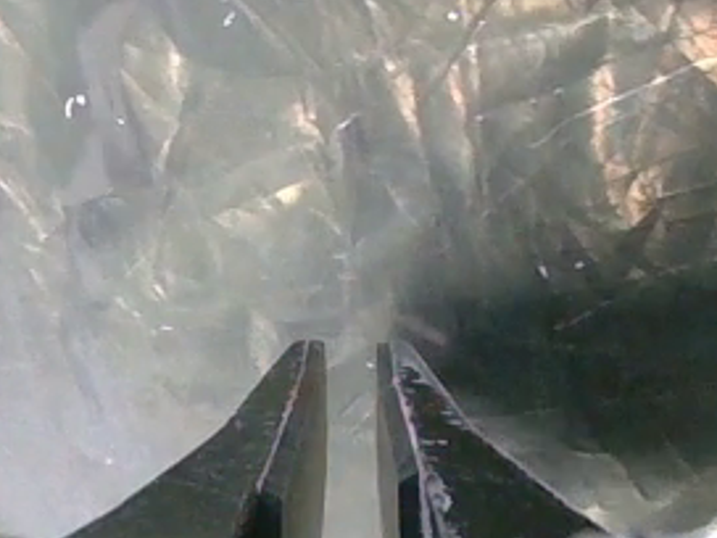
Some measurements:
From the lens, the spot at pixel x=104, y=48 is about 6.4 inches away.
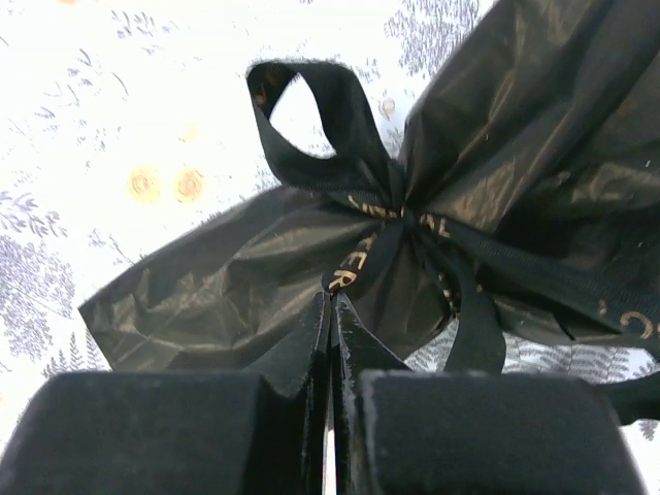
From the lens, the spot at pixel x=254, y=314 is about 8.3 inches away.
